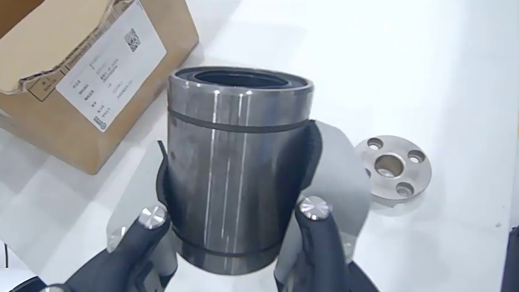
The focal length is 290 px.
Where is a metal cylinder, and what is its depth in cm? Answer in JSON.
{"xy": [238, 126], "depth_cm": 8.1}
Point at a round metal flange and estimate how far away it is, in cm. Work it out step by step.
Pixel: (399, 169)
Opposite edges: (385, 135), (408, 199)
Size in the image = sqrt((408 - 385)**2 + (199 - 135)**2) = 68 px
Actual size ~ 5.2 cm
Depth = focal length * actual size / size in the image = 290 * 5.2 / 68 = 22.2 cm
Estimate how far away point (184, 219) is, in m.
0.099
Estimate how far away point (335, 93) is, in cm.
29.1
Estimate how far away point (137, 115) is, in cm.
34.7
